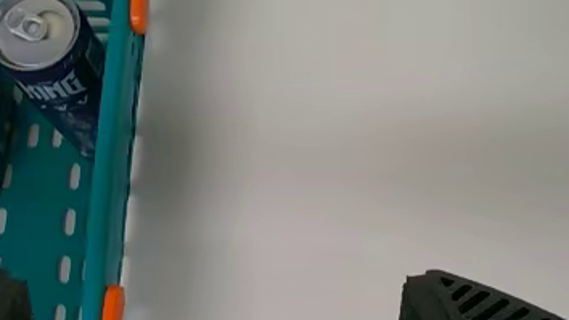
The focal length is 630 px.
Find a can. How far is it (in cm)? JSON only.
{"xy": [42, 39], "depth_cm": 35.2}
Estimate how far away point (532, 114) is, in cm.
34.0
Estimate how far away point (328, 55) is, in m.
0.355
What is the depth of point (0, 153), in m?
0.484
